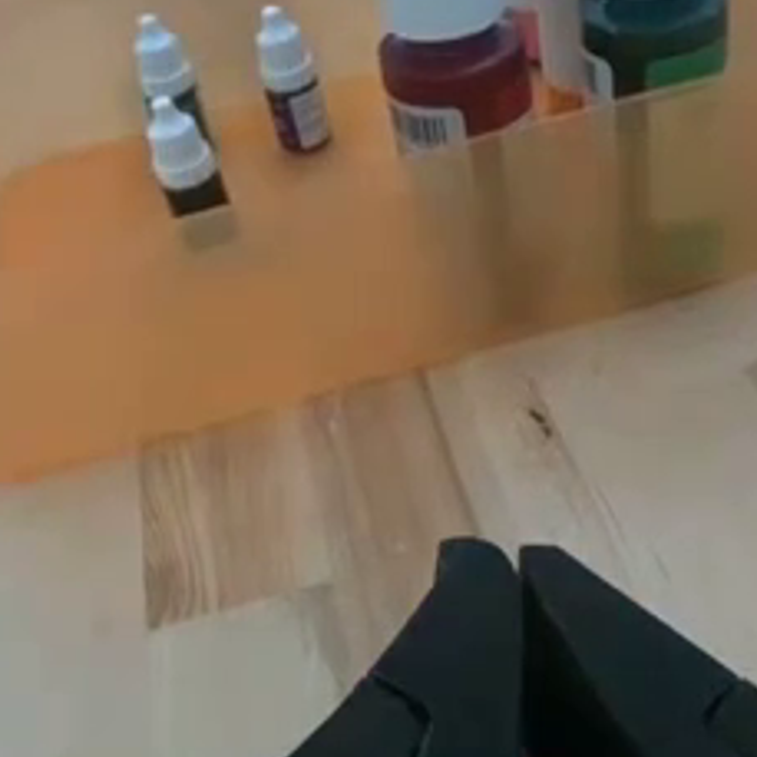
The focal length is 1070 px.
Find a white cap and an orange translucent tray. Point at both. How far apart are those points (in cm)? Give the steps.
White cap: at (183, 160), depth ≈ 31.8 cm
Orange translucent tray: at (64, 325), depth ≈ 24.7 cm
Difference across the image ≈ 5.5 cm
Depth difference = 31.8 - 24.7 = 7.1 cm
Straight-line distance = sqrt(difference across the image^2 + depth difference^2) = sqrt(5.5^2 + 7.1^2) = 9.0 cm
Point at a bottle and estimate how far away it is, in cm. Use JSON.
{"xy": [454, 64], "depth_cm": 23.6}
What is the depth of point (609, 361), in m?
0.28
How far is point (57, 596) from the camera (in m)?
0.25
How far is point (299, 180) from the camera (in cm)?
36.0
